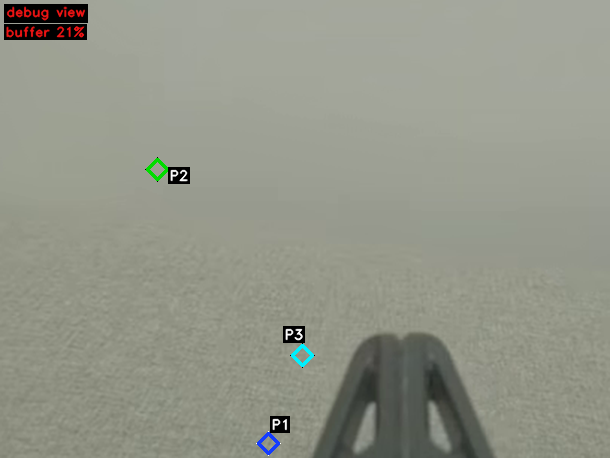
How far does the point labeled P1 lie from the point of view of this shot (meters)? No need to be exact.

0.28 meters

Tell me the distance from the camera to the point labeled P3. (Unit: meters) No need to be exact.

0.34 meters

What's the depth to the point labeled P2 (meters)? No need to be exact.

0.80 meters

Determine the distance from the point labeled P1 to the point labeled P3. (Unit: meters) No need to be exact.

0.06 meters

